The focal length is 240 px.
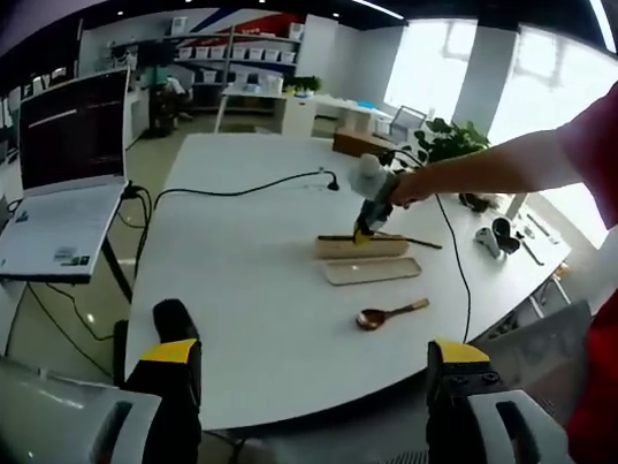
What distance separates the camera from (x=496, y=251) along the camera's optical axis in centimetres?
63.6

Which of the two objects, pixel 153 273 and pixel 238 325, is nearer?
pixel 238 325

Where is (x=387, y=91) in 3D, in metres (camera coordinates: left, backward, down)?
(-1.454, -3.920, -2.690)

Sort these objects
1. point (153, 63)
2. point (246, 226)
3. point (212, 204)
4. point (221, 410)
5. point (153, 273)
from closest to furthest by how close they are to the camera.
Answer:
point (221, 410) → point (153, 273) → point (246, 226) → point (212, 204) → point (153, 63)

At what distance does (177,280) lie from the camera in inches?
15.64

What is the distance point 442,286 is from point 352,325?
0.857 feet

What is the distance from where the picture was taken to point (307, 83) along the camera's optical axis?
3128 mm

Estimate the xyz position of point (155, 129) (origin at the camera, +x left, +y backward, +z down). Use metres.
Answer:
(2.767, -3.450, -1.813)

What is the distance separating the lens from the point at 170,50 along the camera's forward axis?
2.780 m

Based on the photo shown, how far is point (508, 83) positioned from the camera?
1.639m

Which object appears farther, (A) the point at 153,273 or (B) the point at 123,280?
(B) the point at 123,280

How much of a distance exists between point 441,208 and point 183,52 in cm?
617.3

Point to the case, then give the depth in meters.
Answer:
(363,246), 0.531 meters

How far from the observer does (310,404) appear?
0.886 ft

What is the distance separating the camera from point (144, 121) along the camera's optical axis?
10.816 ft

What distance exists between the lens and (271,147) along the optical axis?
3.331 ft

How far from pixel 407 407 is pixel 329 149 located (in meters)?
1.089

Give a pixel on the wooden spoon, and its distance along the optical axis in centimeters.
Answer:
(390, 314), 41.0 centimeters

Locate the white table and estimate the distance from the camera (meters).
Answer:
(252, 253), 0.488 meters

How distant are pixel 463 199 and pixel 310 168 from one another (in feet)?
2.378
